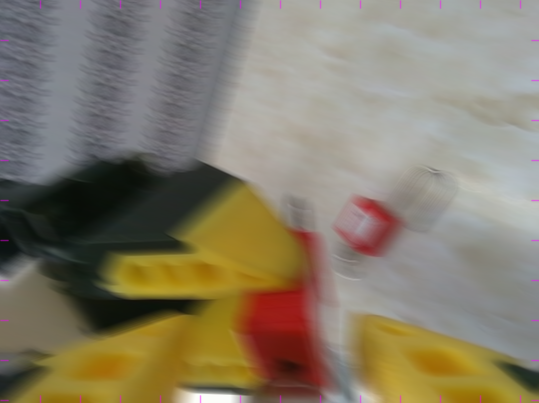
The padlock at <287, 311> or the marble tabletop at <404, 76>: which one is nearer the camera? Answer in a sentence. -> It's the padlock.
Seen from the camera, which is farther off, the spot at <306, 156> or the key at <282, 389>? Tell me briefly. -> the spot at <306, 156>
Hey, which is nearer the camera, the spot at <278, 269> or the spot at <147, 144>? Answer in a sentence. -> The spot at <278, 269> is closest.
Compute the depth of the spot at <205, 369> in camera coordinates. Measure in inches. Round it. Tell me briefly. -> About 5 inches.
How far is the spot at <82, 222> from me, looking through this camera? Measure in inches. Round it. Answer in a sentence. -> I'd say 5 inches.
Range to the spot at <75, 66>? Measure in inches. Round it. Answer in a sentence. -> I'd estimate 23 inches.
